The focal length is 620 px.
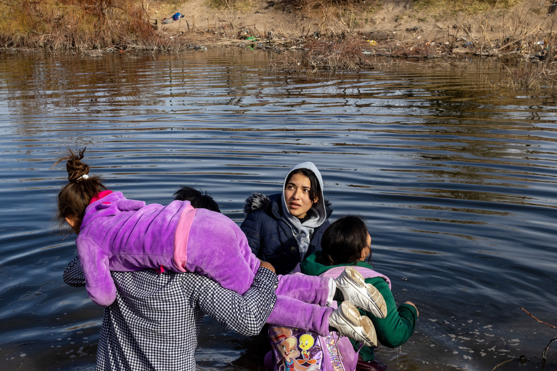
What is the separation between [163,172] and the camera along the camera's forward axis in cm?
813

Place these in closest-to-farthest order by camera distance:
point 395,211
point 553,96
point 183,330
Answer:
point 183,330, point 395,211, point 553,96

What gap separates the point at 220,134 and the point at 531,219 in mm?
5402

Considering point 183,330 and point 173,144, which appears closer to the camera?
point 183,330

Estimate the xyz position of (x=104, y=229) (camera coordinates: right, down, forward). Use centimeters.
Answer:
(-72, 18, 260)

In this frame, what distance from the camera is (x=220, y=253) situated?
2.51 m

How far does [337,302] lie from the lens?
318 centimetres

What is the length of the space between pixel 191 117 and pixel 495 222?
22.5ft

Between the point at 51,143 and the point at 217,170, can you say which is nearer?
the point at 217,170

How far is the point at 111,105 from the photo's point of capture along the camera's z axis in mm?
13404

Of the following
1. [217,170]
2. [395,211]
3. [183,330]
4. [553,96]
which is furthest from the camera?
[553,96]

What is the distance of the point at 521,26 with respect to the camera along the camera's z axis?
26133 millimetres

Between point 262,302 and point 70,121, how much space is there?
387 inches

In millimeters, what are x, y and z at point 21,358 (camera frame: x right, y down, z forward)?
(-1758, 1182, 4241)

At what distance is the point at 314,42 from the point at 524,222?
16.9m

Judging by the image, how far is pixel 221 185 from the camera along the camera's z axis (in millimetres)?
7508

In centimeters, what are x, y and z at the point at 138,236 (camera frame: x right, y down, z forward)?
(-56, 21, 251)

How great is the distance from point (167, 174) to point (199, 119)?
3.65 m

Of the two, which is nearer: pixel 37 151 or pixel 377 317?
pixel 377 317

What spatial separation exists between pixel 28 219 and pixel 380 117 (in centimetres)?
685

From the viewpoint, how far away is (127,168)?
27.4ft

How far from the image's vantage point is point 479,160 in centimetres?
843

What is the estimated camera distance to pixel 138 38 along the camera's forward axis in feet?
89.9
